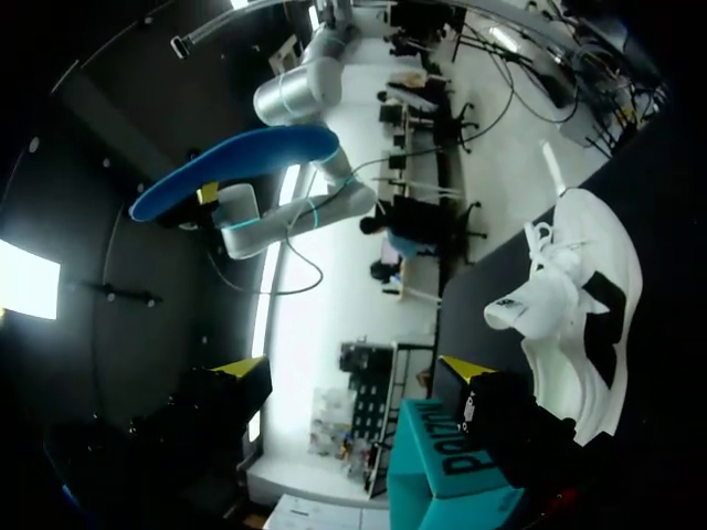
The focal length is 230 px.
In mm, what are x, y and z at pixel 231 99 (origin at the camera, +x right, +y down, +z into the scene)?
(-1696, -2366, 2238)

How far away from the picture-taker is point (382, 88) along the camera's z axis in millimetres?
3673

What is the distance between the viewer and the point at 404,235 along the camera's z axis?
2.148m

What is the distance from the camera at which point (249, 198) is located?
19.16 inches

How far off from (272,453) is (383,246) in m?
3.790

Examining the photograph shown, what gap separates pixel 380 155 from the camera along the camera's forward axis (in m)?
3.592

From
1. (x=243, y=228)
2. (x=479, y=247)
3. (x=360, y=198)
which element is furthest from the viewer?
(x=479, y=247)

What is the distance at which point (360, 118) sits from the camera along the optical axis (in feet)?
12.579

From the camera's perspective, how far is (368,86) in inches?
146.12

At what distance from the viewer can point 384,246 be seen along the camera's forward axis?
10.273ft

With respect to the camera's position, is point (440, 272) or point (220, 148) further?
point (440, 272)

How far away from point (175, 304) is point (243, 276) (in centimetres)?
111.7

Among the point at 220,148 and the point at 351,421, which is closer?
the point at 220,148

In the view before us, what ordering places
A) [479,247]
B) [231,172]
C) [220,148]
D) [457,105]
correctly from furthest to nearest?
1. [457,105]
2. [479,247]
3. [231,172]
4. [220,148]

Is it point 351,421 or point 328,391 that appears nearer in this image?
point 351,421

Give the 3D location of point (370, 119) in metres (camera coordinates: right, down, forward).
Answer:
(0.314, -2.906, 3.800)

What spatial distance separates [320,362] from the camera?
9.947 feet

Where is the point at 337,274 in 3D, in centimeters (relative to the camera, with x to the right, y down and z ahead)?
(-23.4, 4.7, 325.7)

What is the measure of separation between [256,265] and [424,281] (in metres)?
2.339

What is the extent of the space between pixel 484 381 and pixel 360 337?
3100mm

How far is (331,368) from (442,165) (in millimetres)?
3633

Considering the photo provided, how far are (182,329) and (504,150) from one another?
392.9 cm

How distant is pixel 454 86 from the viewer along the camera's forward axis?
2509 mm
